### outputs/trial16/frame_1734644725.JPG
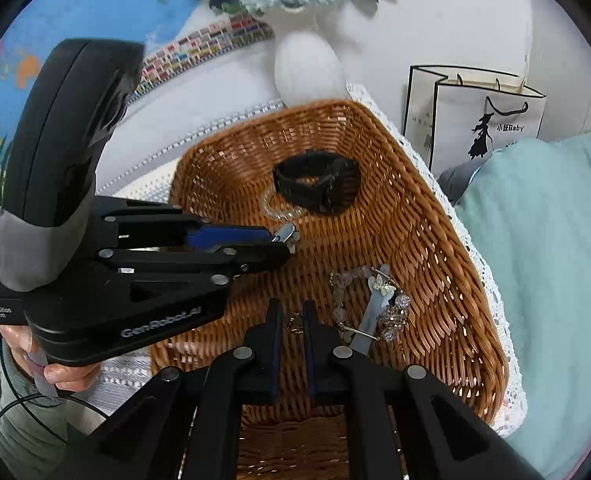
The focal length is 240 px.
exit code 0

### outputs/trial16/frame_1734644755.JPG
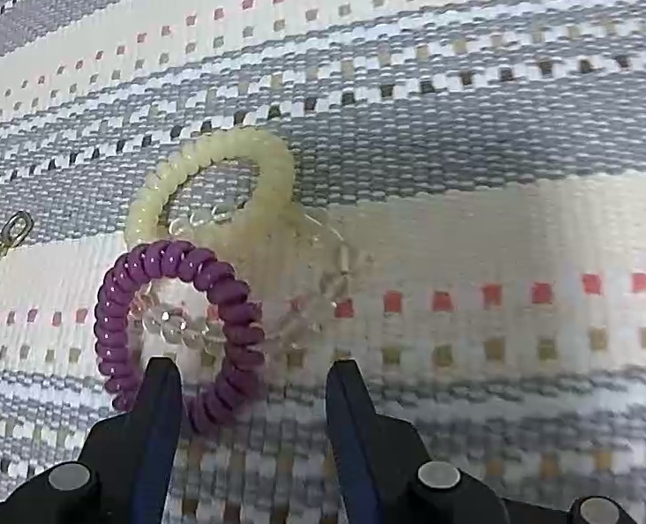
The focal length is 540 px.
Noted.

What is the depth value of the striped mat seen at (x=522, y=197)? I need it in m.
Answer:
Approximately 0.137 meters.
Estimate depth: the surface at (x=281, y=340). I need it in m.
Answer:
0.143 meters.
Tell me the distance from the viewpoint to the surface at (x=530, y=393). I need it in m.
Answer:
Depth: 0.118 meters.
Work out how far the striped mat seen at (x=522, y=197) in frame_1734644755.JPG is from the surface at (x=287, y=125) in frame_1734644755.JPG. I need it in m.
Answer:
I get 0.077 meters.
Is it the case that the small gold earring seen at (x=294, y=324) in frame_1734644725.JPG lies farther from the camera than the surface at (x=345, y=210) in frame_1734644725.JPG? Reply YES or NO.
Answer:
NO.
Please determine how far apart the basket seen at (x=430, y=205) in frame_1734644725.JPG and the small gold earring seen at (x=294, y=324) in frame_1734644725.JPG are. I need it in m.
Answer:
It comes to 0.117 meters.
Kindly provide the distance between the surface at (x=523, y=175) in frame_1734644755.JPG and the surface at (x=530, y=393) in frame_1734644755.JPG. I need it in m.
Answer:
Straight line: 0.058 meters.
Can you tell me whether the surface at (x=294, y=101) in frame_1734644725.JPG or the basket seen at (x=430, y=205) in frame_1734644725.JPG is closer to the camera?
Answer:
It looks like the basket seen at (x=430, y=205) in frame_1734644725.JPG is nearer.
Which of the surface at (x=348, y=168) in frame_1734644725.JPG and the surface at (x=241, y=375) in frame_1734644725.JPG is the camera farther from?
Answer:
My answer is the surface at (x=348, y=168) in frame_1734644725.JPG.
